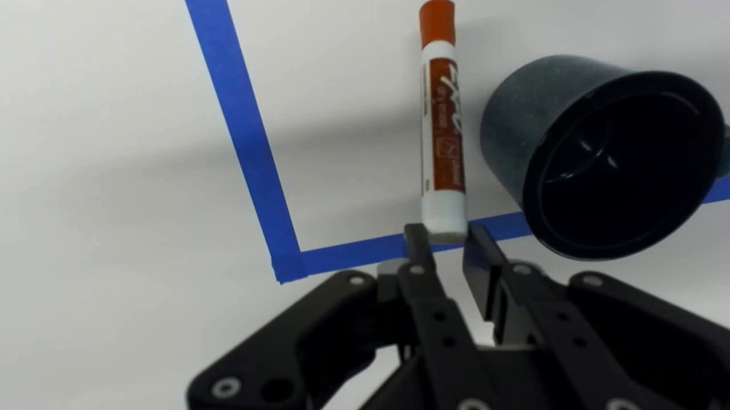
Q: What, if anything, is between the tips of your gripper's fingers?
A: The end of a marker
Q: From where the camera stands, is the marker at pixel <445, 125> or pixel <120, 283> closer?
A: The marker at pixel <445, 125>
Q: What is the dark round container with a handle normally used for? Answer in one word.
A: Drinking
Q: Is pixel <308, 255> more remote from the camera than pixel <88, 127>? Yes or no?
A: Yes
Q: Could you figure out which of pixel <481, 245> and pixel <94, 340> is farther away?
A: Pixel <94, 340>
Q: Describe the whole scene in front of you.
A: A dry erase marker with an orange-red cap points up from the black gripper fingers at the bottom of the view. To its right is a dark green mug with its open mouth facing the camera. Behind them is a white surface with strips of blue tape meeting at a corner.
